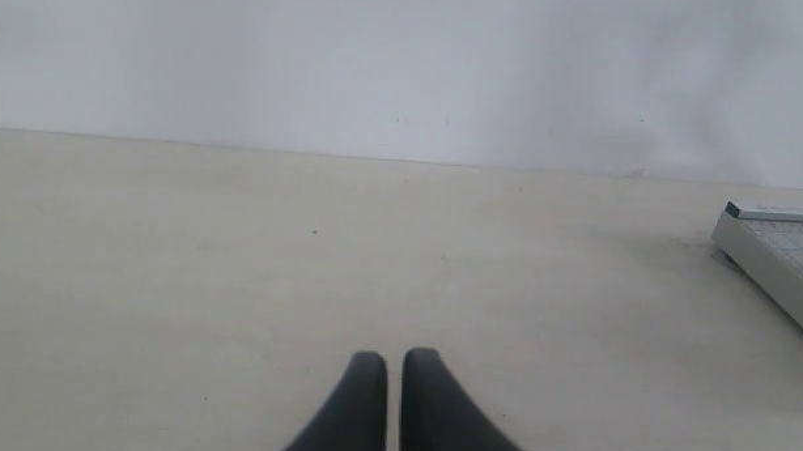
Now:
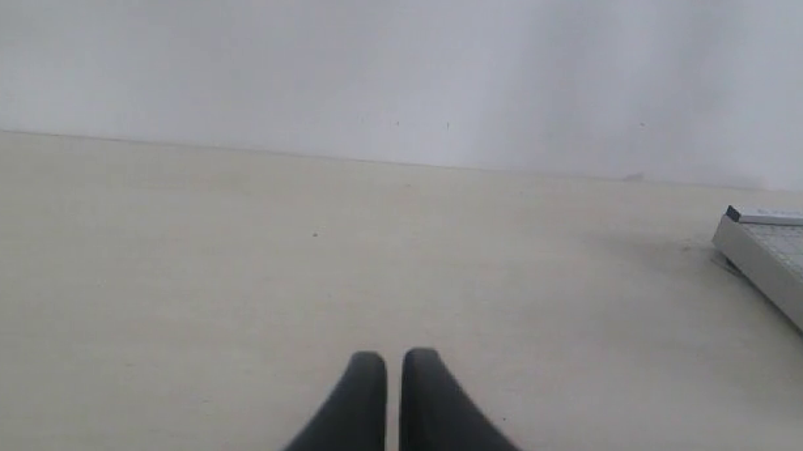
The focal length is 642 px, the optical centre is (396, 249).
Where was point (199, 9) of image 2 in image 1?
[197, 6]
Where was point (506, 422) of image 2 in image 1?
[505, 419]
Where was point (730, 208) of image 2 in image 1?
[729, 204]
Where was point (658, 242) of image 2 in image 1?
[658, 239]
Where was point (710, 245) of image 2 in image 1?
[710, 241]
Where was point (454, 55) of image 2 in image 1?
[453, 52]
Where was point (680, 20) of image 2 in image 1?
[680, 16]
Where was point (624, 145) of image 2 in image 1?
[624, 142]
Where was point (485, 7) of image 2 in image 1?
[484, 3]
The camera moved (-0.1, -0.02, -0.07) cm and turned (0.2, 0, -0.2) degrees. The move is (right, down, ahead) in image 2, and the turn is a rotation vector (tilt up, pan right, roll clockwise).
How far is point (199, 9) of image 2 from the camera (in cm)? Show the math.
Match in image 1: (197, 6)
Lens distortion: small
Corrected for the turn = (197, 6) rotated by (-0.2, 0, 0.2) degrees = (198, 8)
Shift in x = 198 - 199 = -1 px, too small to triangulate
Depth by eye ≈ 57.8 cm
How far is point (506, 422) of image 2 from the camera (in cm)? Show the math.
Match in image 1: (505, 419)
Lens distortion: small
Corrected for the turn = (505, 419) rotated by (-0.2, 0, 0.2) degrees = (505, 422)
Shift in x = 505 - 506 = -1 px, too small to triangulate
Depth by eye ≈ 37.0 cm
